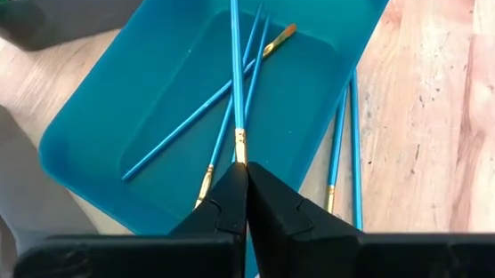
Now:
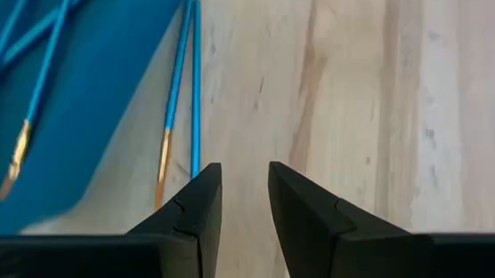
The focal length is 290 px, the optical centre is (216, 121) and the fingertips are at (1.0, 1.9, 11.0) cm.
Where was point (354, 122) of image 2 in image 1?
out of view
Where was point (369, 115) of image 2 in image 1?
out of view
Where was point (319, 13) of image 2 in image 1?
[475, 87]
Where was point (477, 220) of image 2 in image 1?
out of view
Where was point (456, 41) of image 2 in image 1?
out of view
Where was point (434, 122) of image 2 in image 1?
out of view
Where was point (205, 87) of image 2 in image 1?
[363, 149]
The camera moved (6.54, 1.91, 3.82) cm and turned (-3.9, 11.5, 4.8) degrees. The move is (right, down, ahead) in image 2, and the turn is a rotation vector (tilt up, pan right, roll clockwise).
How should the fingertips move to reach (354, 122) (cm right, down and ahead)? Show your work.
Same point in image 1: out of view, so can't triangulate
Depth: about 16.5 cm
Right of the camera: about 8.0 cm
Down from the camera: about 0.0 cm
Offset = (right, down, depth) - fingertips = (8.0, 0.0, 16.5) - (1.0, 1.9, 11.0) = (7.0, -1.9, 5.5) cm
Would the fingertips close on that exact spot? no
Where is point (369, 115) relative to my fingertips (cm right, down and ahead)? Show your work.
Same point in image 1: out of view, so can't triangulate
Depth: about 16.7 cm
Right of the camera = (x - centre x) * depth / focal length = (369 - 216) * 16.7 / 290 = 8.8 cm
Down from the camera = (y - centre y) * depth / focal length = (115 - 121) * 16.7 / 290 = -0.3 cm
Offset = (right, down, depth) - fingertips = (8.8, -0.3, 16.7) - (1.0, 1.9, 11.0) = (7.8, -2.2, 5.7) cm
Would the fingertips close on that exact spot? no
